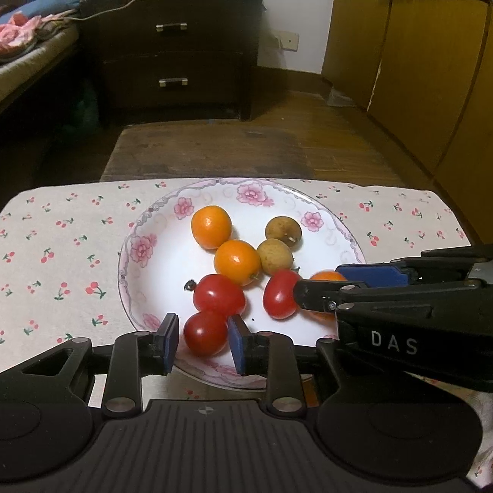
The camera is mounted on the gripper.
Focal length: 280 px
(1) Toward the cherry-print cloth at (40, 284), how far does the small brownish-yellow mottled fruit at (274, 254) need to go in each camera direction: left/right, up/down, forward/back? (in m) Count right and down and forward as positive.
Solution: [-0.194, 0.026, 0.012]
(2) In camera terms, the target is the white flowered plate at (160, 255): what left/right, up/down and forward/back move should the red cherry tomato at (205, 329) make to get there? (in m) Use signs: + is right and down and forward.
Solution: [-0.035, -0.042, 0.067]
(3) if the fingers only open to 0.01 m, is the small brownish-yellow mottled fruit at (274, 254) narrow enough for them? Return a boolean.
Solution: False
